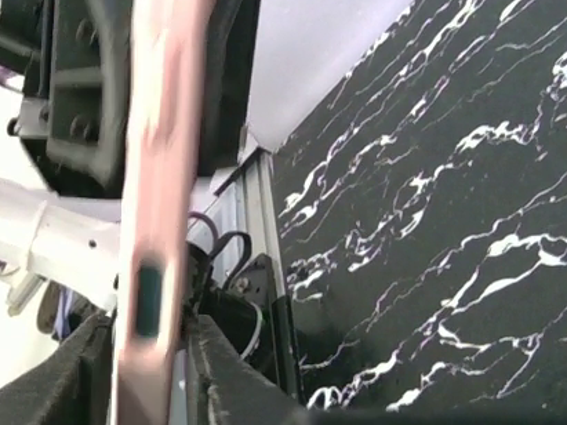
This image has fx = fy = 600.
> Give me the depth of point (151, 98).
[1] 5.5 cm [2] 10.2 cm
2
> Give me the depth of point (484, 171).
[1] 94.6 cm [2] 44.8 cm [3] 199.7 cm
2
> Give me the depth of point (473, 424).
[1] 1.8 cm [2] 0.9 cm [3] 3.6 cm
3
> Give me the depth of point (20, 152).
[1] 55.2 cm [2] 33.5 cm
2
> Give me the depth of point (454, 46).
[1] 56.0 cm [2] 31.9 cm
1
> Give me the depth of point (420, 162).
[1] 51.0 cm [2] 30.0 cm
1
